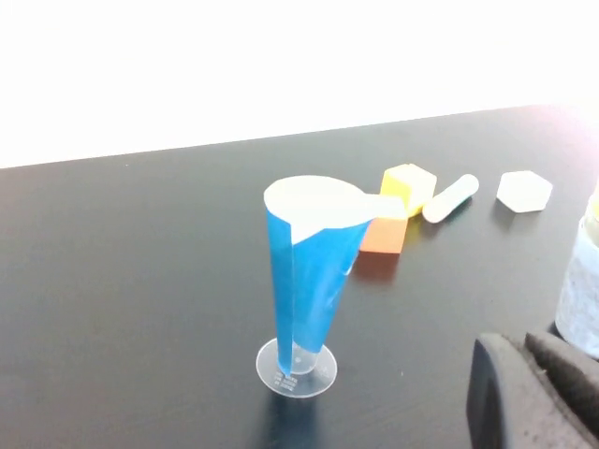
How far away does the spot at (283, 86) sit from the point where this was shot?
1) 39 cm 2) 67 cm
Answer: 2
Find the depth of the spot at (295, 294).
1) 31 cm 2) 71 cm 3) 47 cm
Answer: 1
Next: the spot at (446, 259) or the spot at (471, 173), which is closer to the camera?
1) the spot at (446, 259) 2) the spot at (471, 173)
Answer: 1
Of the spot at (228, 277) and the spot at (87, 356), which lies nearer to the camera?
1) the spot at (228, 277) 2) the spot at (87, 356)
Answer: 2
Would you say the spot at (432, 161) lies more than 100 cm from where the camera is?
1) Yes 2) No
Answer: 2
Give an estimate of the distance between the spot at (295, 294) and the spot at (446, 259).
1) 5 cm 2) 11 cm 3) 23 cm
Answer: 3
